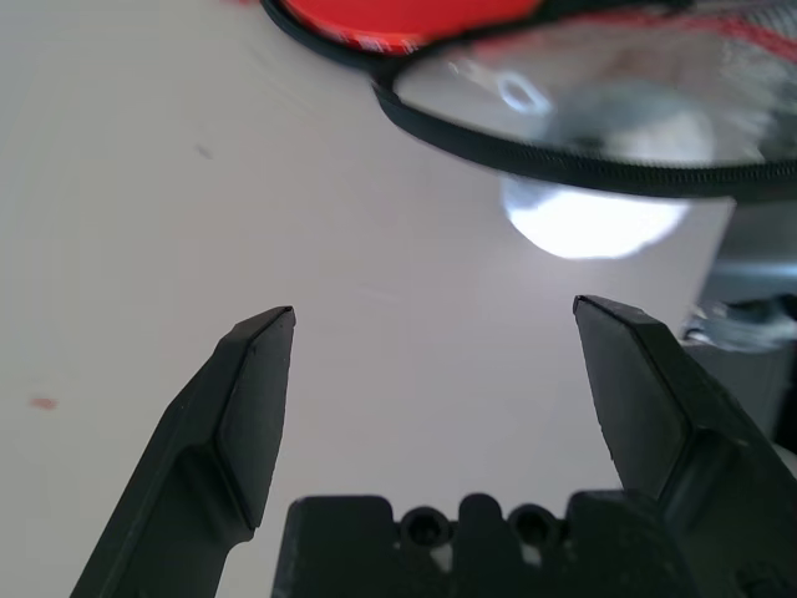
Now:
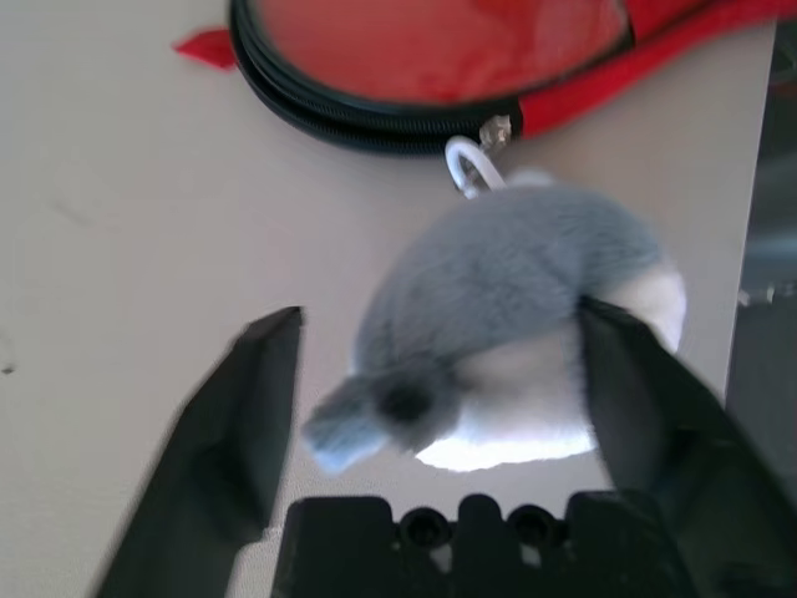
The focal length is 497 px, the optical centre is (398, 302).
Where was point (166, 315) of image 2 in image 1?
[328, 165]
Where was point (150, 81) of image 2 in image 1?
out of view
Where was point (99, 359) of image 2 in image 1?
[273, 180]
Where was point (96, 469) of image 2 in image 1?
[264, 251]
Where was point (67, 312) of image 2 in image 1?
[253, 142]
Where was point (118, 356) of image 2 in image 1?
[289, 182]
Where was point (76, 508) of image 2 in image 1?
[246, 273]
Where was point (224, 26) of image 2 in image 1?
out of view
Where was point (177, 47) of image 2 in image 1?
out of view
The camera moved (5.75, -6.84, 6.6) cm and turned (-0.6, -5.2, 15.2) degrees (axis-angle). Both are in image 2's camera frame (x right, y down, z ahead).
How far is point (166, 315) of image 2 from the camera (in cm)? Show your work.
Match in image 1: (328, 165)
Lens distortion: small
With the camera's turn undone = (328, 165) rotated by (0.6, 5.2, -15.2) degrees = (339, 178)
Shift in x = 339 - 166 = 173 px
Pixels from centre = 339 - 398 = -59 px
Depth = (focal length · move right - pixels from centre · move ahead) / shift = (497 · 5.75 - (-59) · 6.6) / 173 = (2857.75 - (-389.4)) / 173 = 3247.15 / 173 = 18.8 cm
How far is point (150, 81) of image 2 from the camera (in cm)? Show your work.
Match in image 1: out of view, so can't triangulate
Estimated depth ≈ 22.7 cm
